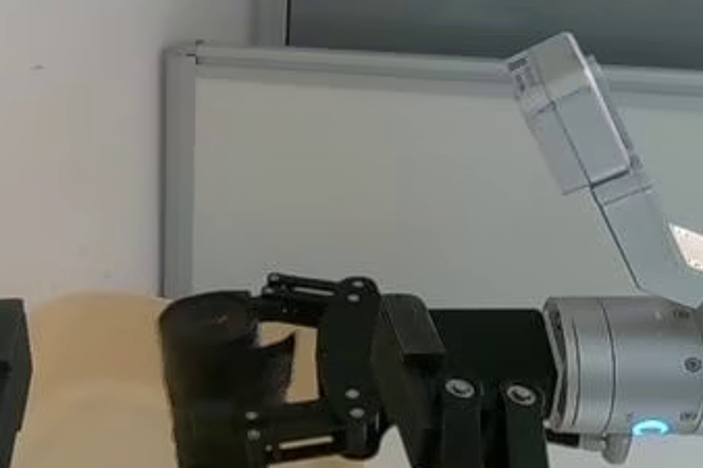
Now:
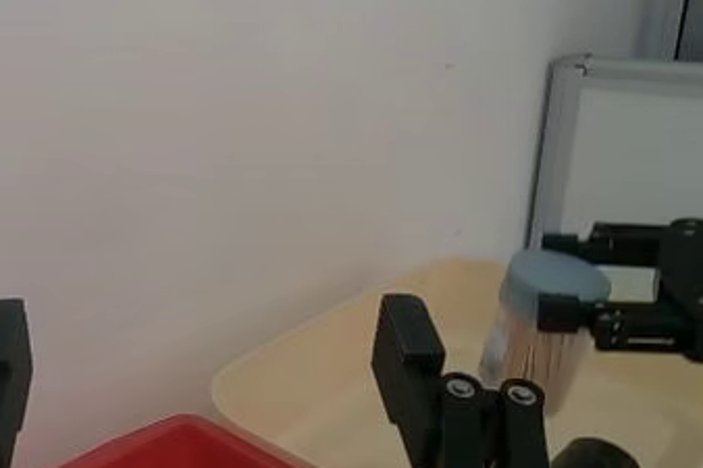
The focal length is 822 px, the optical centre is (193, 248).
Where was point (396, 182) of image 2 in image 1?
out of view
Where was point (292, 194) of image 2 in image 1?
out of view
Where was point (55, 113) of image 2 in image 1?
out of view
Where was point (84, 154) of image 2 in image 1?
out of view
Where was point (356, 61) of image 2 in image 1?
out of view
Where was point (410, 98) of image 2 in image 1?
out of view
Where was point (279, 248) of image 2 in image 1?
out of view
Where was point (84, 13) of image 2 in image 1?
out of view
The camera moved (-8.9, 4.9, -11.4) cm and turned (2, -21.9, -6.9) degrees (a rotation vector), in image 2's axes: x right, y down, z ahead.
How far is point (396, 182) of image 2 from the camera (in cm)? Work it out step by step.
In image 1: out of view, so can't triangulate
Depth by eye ≈ 71.3 cm
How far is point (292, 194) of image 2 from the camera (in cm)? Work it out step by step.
In image 1: out of view, so can't triangulate
Depth by eye ≈ 61.8 cm
